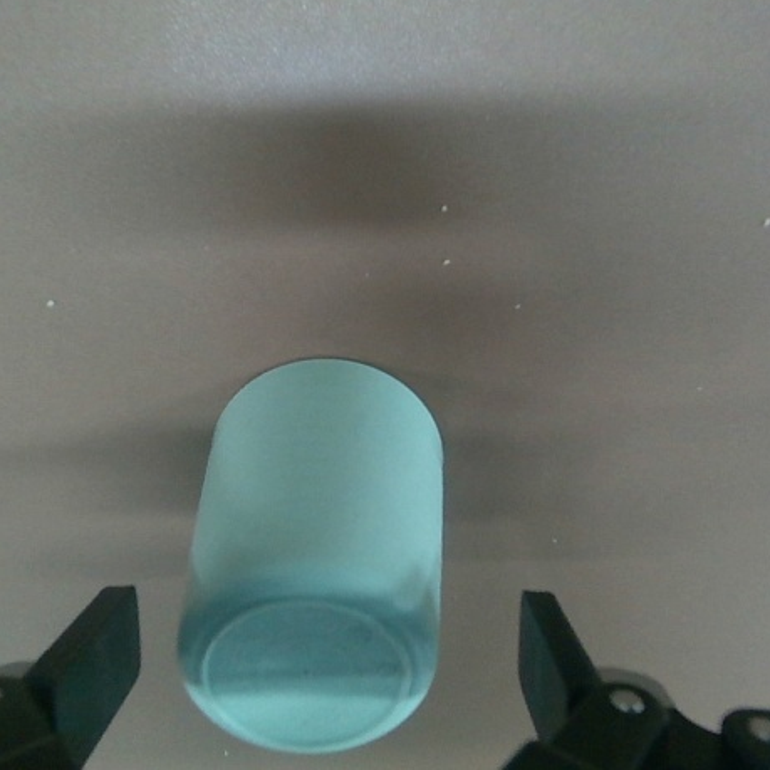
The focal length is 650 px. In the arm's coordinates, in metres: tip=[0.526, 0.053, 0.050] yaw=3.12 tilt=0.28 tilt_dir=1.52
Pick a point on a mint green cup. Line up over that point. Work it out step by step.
Mint green cup: pixel (312, 606)
Spot straight below the gripper: (335, 606)
Gap right in the picture ≈ -0.003 m
Gap up in the picture ≈ 0.026 m
Picture right, in the arm's axes = (cos(yaw), sin(yaw)) = (cos(3.12), sin(3.12)) = (-1.000, 0.022)
Picture up, in the arm's axes = (-sin(yaw), cos(yaw)) = (-0.022, -1.000)
Move = gap right * picture right + gap up * picture up = -0.003 * (-1.000, 0.022) + 0.026 * (-0.022, -1.000) = (0.002, -0.026) m
New position = tip + move = (0.526, 0.053) + (0.002, -0.026) = (0.528, 0.027) m
Distance to move = sqrt(0.002^2 + (-0.026)^2) = 0.026 m
Lined up before the move (within 0.02 m)? 0.026 >= 0.02, so no
